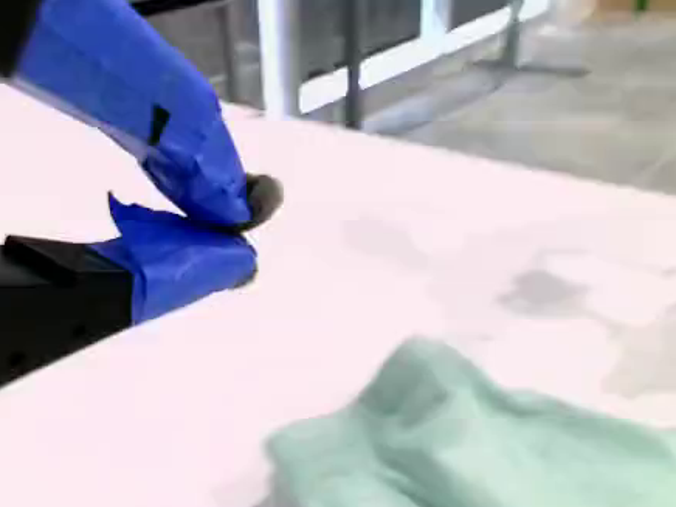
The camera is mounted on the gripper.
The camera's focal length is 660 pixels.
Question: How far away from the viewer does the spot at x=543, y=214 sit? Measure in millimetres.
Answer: around 381mm

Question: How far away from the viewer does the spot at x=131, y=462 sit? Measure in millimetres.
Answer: around 264mm

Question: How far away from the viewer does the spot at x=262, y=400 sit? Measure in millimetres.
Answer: around 285mm

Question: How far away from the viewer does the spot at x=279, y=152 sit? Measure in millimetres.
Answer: around 502mm

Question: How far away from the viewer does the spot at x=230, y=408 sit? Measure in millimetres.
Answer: around 282mm

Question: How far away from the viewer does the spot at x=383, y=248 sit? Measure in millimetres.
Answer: around 373mm

